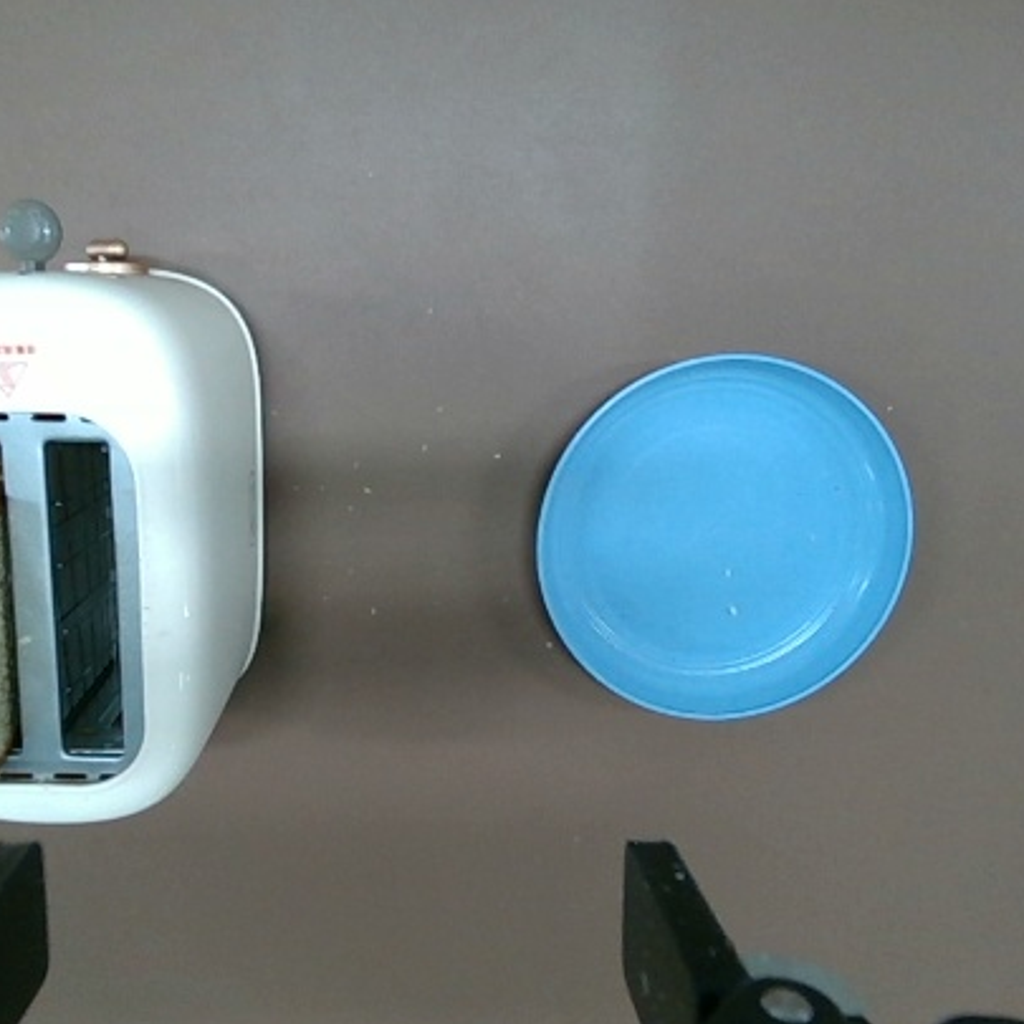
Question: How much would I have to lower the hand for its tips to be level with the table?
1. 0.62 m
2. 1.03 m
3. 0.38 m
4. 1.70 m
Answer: 3

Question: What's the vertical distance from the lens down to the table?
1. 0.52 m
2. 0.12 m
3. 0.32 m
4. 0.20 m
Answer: 1

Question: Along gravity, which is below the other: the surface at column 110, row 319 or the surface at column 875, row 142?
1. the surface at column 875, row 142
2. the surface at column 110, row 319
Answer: 1

